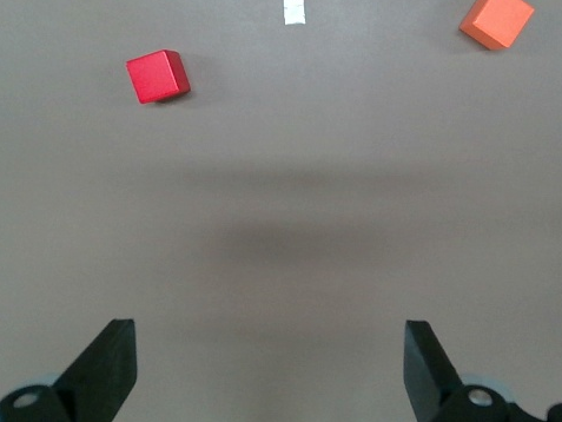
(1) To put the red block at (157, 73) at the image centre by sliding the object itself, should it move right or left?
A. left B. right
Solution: B
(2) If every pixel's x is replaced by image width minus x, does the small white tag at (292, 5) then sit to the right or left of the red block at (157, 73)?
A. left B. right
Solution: A
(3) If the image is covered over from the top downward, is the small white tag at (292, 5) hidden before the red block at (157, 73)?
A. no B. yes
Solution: B
